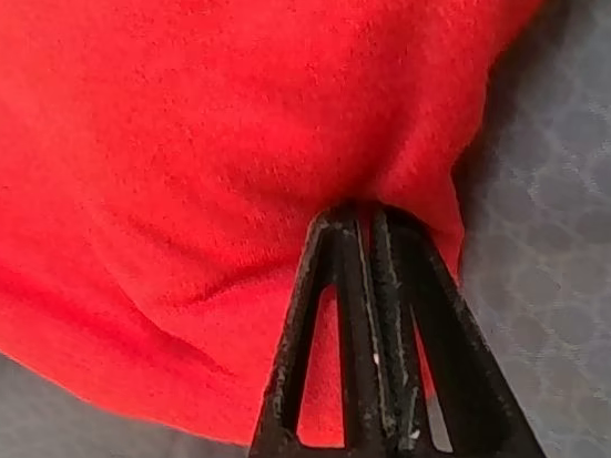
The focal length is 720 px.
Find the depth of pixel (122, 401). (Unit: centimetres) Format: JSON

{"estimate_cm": 14.0}

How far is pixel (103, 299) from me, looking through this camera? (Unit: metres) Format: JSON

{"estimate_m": 0.141}

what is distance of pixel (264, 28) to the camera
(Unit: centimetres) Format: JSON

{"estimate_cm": 10.1}

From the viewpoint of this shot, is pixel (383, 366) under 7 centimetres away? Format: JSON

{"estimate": false}

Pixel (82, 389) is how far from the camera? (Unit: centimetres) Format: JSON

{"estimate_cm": 14.3}

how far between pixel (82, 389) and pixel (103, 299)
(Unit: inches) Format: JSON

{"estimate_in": 0.7}

